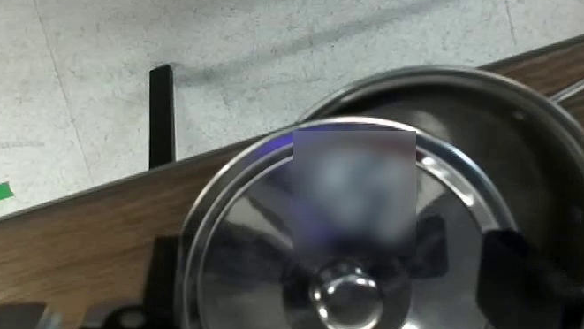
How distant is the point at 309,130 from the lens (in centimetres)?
17.4

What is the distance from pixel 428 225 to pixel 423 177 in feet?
0.043

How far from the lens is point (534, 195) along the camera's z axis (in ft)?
0.643

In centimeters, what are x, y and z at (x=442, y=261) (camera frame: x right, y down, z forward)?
(4.0, 2.6, 17.8)

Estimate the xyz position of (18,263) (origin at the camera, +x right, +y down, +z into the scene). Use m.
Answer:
(-0.097, 0.035, 0.219)

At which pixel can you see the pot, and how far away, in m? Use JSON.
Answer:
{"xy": [546, 174], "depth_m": 0.193}

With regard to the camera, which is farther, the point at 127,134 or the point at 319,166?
the point at 127,134

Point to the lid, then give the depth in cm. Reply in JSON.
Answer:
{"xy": [347, 316], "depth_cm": 17.4}

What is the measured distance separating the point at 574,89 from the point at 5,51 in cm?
85.5

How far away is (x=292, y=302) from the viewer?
17.6cm

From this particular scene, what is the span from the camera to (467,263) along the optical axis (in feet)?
0.589

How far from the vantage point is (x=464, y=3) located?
849 mm

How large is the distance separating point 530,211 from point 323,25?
697 mm

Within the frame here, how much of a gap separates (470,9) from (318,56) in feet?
0.642

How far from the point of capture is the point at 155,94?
2.737ft

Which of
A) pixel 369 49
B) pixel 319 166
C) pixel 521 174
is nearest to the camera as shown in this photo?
pixel 319 166

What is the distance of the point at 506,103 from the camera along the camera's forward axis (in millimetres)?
182

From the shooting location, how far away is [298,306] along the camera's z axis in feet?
0.578
